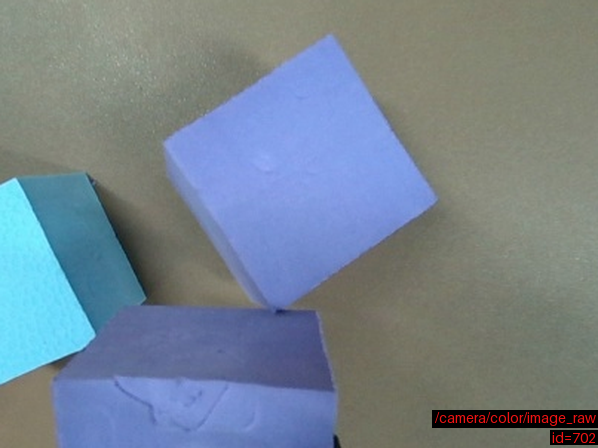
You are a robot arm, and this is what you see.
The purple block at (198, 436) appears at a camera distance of 0.12 m.
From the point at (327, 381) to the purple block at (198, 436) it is 0.03 m.
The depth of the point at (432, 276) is 0.24 m.
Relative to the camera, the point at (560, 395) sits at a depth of 0.25 m.
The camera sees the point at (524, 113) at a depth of 0.24 m.
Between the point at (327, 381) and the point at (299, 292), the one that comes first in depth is the point at (327, 381).
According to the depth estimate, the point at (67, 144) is 0.23 m from the camera.
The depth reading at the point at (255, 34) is 0.23 m.
